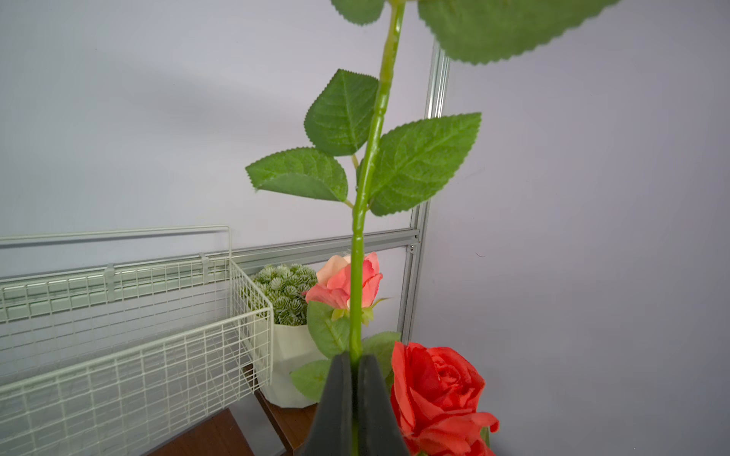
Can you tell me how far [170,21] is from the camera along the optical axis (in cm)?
27.9

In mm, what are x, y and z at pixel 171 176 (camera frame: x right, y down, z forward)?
(-225, -55, 307)

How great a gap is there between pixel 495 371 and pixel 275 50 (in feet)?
2.222

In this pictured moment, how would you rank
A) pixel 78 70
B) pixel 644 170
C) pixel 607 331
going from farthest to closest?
pixel 607 331, pixel 644 170, pixel 78 70

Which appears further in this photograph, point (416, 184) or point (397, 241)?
point (397, 241)

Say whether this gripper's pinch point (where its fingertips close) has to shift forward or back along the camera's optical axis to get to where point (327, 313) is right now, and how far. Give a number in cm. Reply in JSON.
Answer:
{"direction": "forward", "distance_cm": 13.8}

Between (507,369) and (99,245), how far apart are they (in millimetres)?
680

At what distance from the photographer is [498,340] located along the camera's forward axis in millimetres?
526

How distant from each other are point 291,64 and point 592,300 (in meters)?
0.576

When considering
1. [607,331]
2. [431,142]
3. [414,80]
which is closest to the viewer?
[431,142]

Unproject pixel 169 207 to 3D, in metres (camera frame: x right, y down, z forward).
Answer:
(-0.231, -0.020, 0.311)

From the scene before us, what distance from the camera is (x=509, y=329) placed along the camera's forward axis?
0.508 m

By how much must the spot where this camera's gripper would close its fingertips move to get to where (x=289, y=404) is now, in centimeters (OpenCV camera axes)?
(-8.6, 15.8, 22.1)

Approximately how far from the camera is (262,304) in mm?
279

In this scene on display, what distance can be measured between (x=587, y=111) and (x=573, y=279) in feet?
0.821

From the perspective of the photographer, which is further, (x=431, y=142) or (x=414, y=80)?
(x=414, y=80)

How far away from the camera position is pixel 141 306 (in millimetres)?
308

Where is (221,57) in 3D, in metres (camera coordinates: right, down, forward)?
(-0.169, -0.194, 0.315)

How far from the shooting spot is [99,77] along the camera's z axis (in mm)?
254

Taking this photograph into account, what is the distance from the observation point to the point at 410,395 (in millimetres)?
161

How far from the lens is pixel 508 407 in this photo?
0.521 metres

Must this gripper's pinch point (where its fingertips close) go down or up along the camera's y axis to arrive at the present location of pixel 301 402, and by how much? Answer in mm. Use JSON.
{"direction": "down", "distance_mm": 156}

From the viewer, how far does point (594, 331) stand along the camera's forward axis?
40.8 centimetres

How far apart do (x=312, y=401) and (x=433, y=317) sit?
0.406 m

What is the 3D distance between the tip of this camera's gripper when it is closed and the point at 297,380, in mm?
159

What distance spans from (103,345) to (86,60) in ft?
0.935

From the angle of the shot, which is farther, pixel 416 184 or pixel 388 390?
pixel 388 390
